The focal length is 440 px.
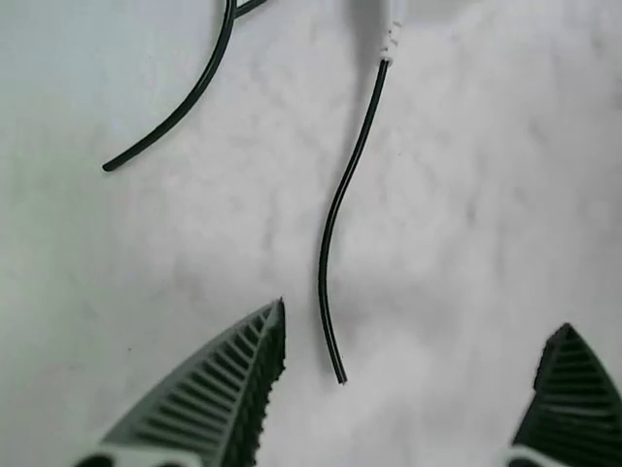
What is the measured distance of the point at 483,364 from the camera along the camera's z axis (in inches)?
6.19

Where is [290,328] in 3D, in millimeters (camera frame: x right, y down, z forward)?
(-4, 37, 164)

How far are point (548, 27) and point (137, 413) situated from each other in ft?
0.629

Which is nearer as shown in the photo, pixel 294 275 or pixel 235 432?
pixel 235 432

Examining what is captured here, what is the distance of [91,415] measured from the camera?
17.1cm

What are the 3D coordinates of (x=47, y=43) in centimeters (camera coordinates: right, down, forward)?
(-10.8, -7.9, 18.8)

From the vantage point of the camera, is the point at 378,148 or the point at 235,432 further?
the point at 378,148

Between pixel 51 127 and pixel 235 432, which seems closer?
pixel 235 432

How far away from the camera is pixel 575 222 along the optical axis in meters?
0.162

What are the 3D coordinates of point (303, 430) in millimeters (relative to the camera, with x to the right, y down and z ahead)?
(1, 73, 160)

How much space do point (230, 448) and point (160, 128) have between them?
5.20 inches

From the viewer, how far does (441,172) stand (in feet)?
0.552

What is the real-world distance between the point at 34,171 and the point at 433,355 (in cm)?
17.3

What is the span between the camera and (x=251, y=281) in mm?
168

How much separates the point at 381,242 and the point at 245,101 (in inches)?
3.07

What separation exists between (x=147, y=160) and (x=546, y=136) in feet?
0.509

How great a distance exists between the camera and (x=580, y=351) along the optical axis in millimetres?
96

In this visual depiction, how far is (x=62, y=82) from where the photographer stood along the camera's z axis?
0.609 feet

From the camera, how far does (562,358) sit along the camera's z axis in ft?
0.314

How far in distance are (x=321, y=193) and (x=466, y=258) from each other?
0.059 meters

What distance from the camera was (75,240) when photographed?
17.7cm
